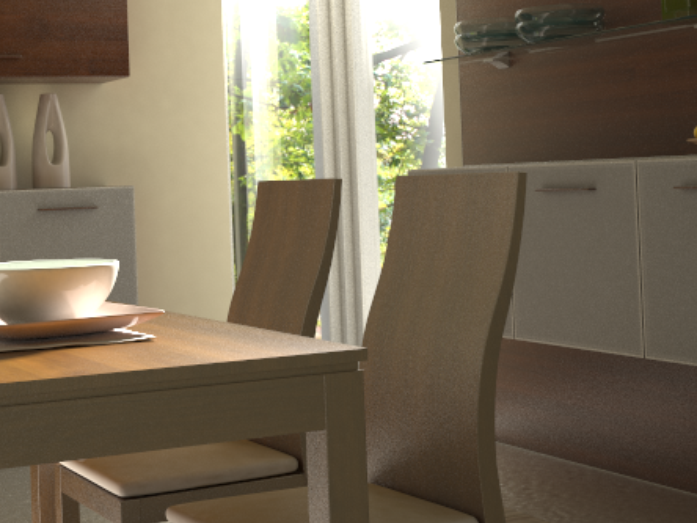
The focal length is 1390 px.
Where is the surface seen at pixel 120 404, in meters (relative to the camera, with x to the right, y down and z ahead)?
(-0.28, 0.18, 1.72)

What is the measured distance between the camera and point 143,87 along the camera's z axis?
5.92 metres

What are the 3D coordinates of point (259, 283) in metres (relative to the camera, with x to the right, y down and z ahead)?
(-0.19, 0.05, 2.99)

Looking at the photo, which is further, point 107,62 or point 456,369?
point 107,62

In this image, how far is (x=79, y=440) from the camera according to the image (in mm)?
1691

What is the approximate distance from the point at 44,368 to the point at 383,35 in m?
4.61

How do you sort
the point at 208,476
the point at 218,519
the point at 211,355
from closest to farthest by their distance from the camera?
the point at 211,355, the point at 218,519, the point at 208,476

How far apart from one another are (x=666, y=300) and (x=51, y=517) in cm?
186

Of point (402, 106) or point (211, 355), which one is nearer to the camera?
point (211, 355)

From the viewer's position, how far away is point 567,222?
4.37 meters

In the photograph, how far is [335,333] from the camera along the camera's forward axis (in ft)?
21.5

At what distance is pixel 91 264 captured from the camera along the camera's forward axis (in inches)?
87.0

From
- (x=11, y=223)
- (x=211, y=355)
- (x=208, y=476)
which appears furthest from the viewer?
(x=11, y=223)

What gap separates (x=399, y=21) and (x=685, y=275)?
248 centimetres

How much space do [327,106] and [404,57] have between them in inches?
22.3

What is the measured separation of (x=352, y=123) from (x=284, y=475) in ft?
12.5

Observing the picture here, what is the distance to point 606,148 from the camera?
4.71 meters

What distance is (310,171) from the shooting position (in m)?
6.46

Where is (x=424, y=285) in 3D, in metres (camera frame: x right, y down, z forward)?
(0.13, 0.04, 2.46)

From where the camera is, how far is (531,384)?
16.9ft

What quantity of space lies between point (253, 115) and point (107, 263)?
14.0 feet

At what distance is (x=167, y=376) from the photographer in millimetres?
1738

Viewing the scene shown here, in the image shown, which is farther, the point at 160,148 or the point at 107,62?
the point at 160,148
